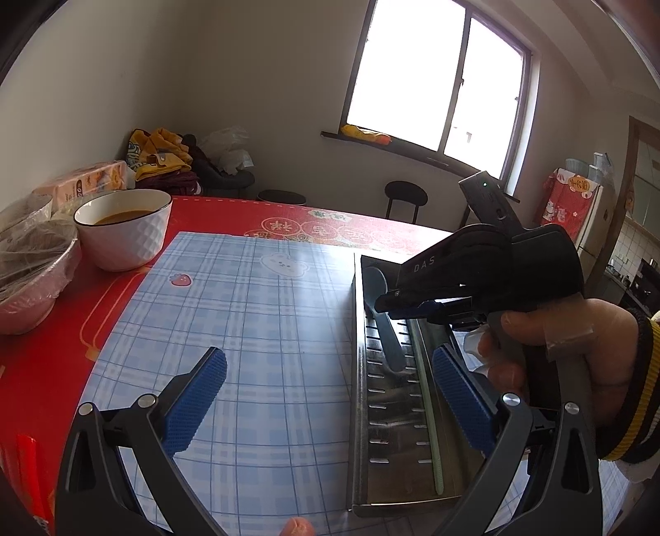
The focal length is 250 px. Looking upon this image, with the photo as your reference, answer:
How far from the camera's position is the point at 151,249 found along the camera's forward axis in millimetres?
259

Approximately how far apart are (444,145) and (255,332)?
5.437 feet

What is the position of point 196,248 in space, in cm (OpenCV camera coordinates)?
(-18.7, -3.7, 32.6)

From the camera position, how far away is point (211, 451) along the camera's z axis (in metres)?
0.120

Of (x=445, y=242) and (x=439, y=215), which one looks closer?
(x=445, y=242)

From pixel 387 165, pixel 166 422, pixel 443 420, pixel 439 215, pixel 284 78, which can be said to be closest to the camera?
pixel 166 422

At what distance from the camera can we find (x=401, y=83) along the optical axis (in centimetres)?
113.4

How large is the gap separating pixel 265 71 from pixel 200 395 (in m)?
1.322

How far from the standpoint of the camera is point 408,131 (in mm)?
1304

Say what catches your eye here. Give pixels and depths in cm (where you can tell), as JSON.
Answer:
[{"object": "green chopstick", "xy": [429, 412], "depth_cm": 17.5}, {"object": "holder", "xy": [363, 371], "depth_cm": 15.9}, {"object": "red cloth", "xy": [247, 215], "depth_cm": 47.1}, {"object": "wrapped pink bowl", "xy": [29, 280]}, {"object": "blue spoon", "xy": [385, 325], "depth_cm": 24.9}]

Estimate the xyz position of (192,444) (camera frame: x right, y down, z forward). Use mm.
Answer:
(-87, 110, 119)

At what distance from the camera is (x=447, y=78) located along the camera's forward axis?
1.118 meters

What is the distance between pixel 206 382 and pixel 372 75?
5.149 feet

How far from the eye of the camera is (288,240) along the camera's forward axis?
1.352 feet

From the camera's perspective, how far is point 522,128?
129.2 centimetres

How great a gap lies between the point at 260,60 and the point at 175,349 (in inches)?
50.86

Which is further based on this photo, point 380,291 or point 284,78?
point 284,78

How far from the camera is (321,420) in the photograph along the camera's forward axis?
16.0 cm
